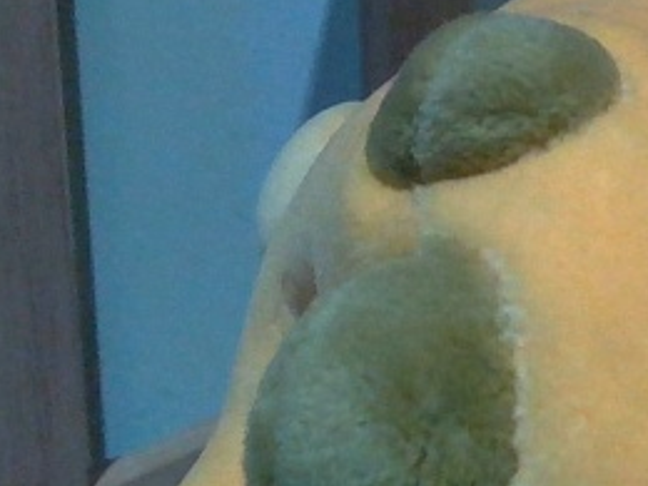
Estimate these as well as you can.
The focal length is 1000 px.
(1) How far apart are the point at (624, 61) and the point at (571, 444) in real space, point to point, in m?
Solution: 0.032 m.
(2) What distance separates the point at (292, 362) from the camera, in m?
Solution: 0.065 m.
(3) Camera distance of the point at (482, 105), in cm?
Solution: 7.1 cm.
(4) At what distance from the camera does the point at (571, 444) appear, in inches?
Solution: 2.5 in.
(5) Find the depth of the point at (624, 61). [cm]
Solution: 7.7 cm.
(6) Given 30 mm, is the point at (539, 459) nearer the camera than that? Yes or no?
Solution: No.
